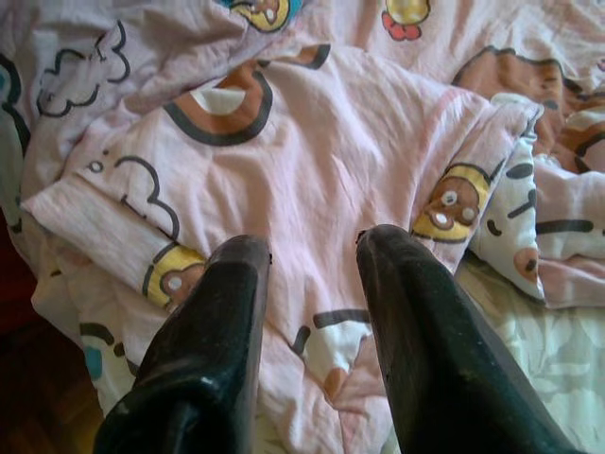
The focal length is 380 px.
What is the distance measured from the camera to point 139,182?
0.276 m

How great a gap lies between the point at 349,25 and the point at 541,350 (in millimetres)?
412

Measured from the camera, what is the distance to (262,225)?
0.294 meters

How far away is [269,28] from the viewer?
0.405m

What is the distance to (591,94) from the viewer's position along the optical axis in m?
0.449

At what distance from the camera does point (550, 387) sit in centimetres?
31.0

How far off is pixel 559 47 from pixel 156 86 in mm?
513

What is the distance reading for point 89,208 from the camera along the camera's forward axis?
0.888ft

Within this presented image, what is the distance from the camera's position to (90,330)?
30.9cm

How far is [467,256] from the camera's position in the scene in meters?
0.355

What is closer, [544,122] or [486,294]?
[486,294]

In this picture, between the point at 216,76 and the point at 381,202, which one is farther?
the point at 216,76

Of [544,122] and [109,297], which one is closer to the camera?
[109,297]

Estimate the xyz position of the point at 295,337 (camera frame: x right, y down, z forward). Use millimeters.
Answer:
(-4, 85, 284)

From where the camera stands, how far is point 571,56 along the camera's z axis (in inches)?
19.42

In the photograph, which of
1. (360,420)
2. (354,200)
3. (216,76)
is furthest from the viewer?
(216,76)

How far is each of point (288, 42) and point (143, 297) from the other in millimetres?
299

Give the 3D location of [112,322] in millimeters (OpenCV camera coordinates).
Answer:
(-152, 79, 304)

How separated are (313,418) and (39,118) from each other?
1.214ft

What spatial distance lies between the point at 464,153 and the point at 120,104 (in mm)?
325

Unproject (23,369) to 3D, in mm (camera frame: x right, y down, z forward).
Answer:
(-558, 293, 762)

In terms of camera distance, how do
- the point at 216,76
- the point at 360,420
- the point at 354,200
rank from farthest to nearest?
the point at 216,76
the point at 354,200
the point at 360,420

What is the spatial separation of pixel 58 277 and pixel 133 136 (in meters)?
0.137
